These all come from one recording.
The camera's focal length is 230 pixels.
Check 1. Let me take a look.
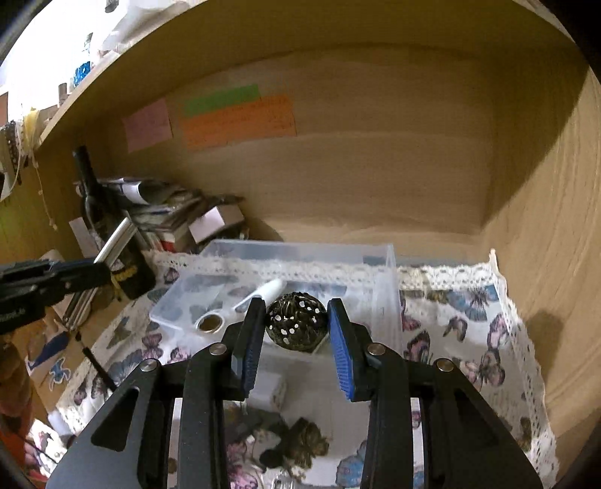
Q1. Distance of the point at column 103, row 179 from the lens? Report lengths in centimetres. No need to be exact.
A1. Maybe 29 centimetres.

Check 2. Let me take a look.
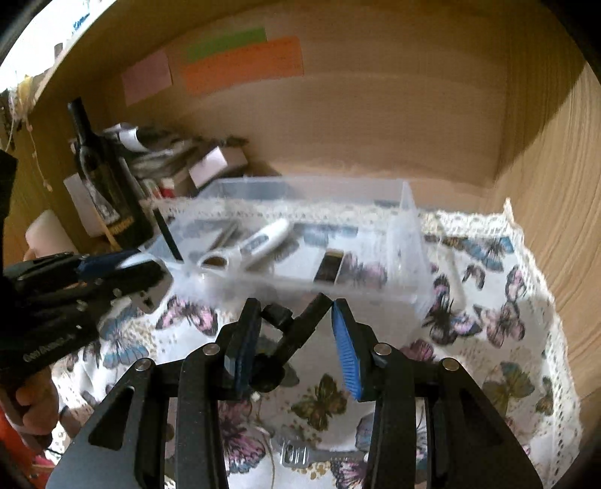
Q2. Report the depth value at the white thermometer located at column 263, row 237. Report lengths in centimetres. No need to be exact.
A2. 28 centimetres.

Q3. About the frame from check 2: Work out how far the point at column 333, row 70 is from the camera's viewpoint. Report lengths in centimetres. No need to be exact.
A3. I'd estimate 25 centimetres.

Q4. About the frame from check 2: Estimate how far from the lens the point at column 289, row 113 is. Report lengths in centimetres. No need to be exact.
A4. It's 31 centimetres away.

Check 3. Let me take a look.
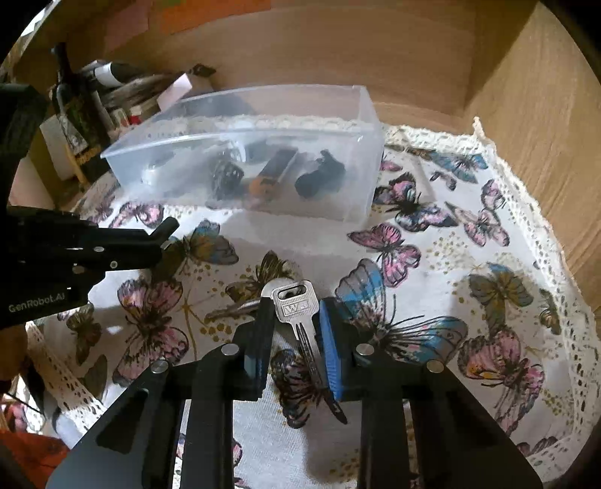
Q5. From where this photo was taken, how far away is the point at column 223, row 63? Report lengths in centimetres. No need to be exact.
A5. It's roughly 28 centimetres from the lens.

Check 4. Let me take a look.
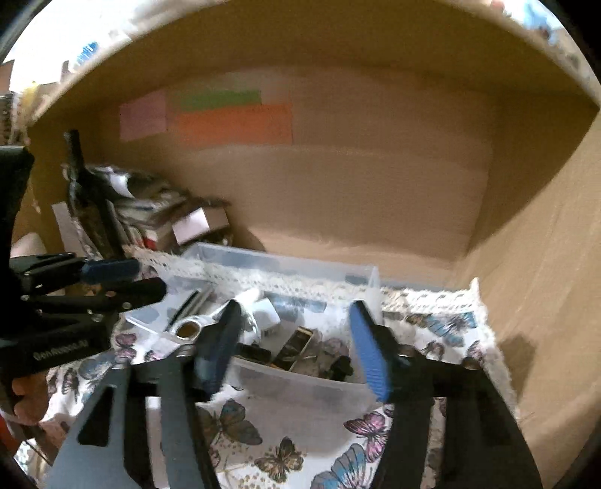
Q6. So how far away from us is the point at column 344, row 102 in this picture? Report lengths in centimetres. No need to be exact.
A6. Depth: 26 centimetres.

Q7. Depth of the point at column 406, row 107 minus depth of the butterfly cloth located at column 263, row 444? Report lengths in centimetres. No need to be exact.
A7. Looks like 8 centimetres.

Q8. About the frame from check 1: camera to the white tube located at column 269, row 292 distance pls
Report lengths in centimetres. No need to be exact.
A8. Roughly 30 centimetres.

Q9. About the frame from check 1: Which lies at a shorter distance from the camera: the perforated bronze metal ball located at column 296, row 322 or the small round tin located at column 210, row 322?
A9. It looks like the perforated bronze metal ball is nearer.

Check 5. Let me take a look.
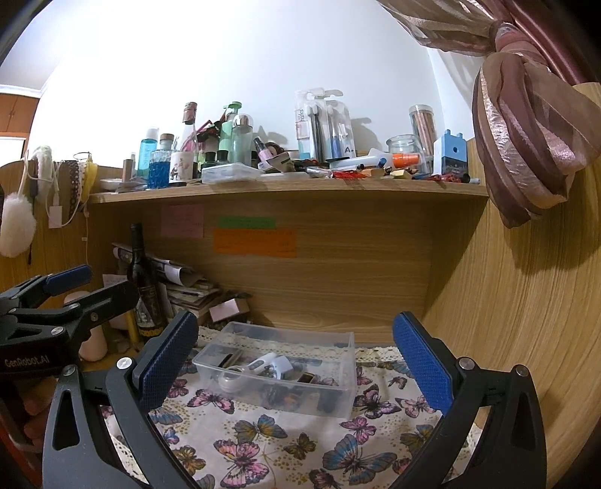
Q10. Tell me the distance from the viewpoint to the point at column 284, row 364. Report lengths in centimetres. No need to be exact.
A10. The depth is 38 centimetres.

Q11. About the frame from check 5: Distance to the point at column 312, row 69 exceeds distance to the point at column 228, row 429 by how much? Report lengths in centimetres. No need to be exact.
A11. 20 centimetres behind.

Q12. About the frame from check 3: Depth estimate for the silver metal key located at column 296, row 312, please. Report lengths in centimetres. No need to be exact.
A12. The depth is 12 centimetres.

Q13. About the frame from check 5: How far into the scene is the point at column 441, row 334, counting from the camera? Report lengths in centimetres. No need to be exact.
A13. Estimated at 36 centimetres.

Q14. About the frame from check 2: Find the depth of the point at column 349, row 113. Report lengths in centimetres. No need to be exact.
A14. It's 28 centimetres away.

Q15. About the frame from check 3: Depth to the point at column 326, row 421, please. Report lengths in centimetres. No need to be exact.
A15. Approximately 9 centimetres.

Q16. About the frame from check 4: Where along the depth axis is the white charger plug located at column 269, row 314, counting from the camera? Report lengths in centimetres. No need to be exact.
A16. Close to 26 centimetres.

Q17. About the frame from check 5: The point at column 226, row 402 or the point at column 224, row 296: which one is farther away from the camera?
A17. The point at column 224, row 296, I'd say.

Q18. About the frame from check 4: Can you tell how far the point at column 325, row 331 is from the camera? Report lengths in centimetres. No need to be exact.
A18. 28 centimetres.

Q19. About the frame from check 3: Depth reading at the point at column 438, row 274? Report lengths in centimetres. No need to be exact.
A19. Close to 14 centimetres.

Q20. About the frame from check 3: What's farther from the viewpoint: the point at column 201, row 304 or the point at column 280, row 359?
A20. The farther one is the point at column 201, row 304.

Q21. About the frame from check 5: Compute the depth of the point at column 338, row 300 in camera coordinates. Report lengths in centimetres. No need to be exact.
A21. 52 centimetres from the camera.

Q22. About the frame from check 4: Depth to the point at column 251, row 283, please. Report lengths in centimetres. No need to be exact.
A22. That's 35 centimetres.

